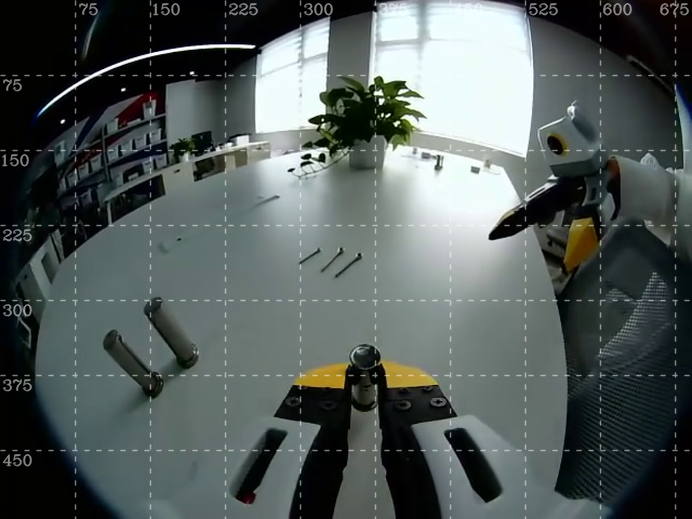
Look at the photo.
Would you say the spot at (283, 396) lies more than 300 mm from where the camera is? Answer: no
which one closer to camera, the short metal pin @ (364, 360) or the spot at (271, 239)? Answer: the short metal pin @ (364, 360)
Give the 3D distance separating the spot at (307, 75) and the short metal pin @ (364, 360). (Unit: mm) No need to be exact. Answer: around 3665 mm
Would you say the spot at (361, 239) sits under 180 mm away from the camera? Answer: no
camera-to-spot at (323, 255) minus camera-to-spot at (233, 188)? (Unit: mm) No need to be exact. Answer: around -295 mm
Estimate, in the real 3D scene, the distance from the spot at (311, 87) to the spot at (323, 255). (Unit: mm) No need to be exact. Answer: around 3375 mm
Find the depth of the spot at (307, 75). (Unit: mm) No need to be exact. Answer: around 2394 mm
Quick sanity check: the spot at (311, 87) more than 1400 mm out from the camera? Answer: yes
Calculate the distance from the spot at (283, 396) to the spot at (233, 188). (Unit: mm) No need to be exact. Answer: around 643 mm
